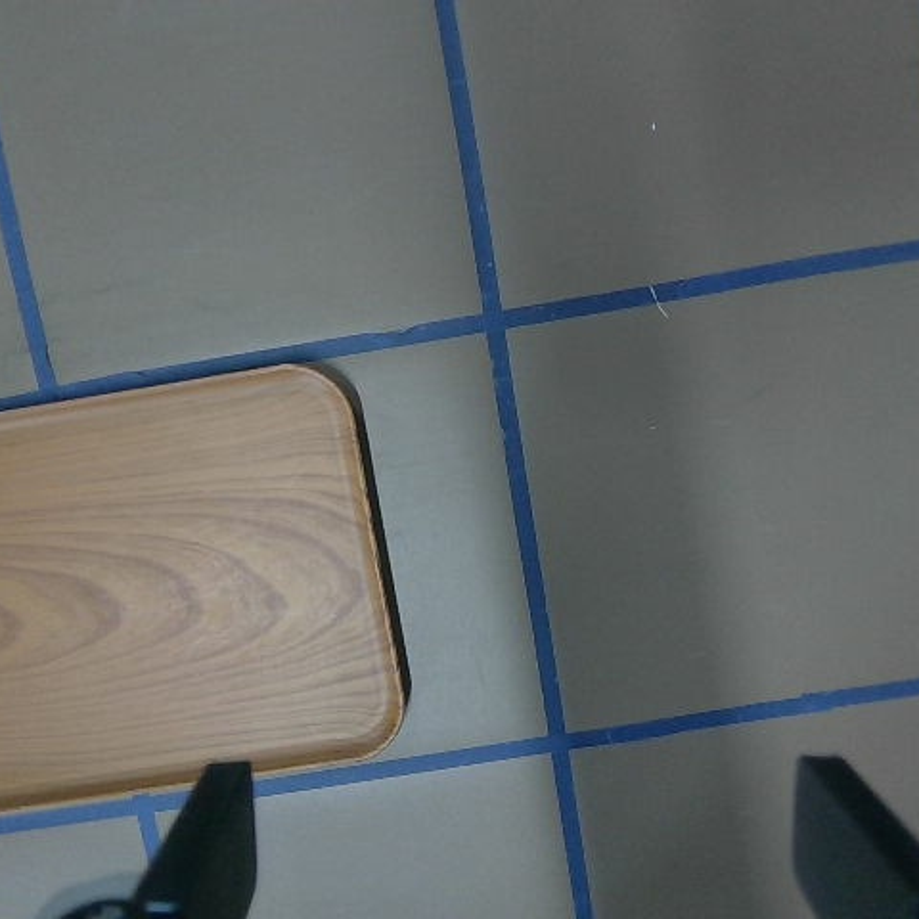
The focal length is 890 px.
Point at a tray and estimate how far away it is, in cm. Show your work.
Position in the image: (102, 594)
Edge pixels: (76, 402), (138, 787)
Apparent size = √((138 - 76)² + (787 - 402)²) = 390 px
Physical size ≈ 22.2 cm
Depth = focal length · physical size / apparent size = 890 · 22.2 / 390 = 50.7 cm
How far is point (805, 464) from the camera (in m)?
0.48
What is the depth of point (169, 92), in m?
0.45
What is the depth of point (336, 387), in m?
0.46
